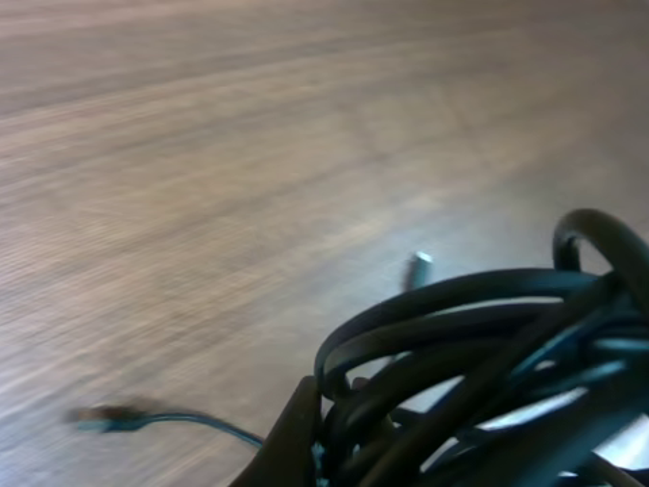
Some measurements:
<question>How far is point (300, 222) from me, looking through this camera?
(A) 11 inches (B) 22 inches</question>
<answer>(A)</answer>
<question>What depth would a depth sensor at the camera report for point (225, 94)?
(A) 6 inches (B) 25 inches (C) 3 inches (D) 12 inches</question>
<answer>(D)</answer>
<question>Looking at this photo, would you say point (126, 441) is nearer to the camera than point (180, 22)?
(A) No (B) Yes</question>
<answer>(B)</answer>
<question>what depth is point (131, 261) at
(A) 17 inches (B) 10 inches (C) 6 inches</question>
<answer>(B)</answer>
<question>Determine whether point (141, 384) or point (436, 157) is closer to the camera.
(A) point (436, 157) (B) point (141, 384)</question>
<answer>(B)</answer>
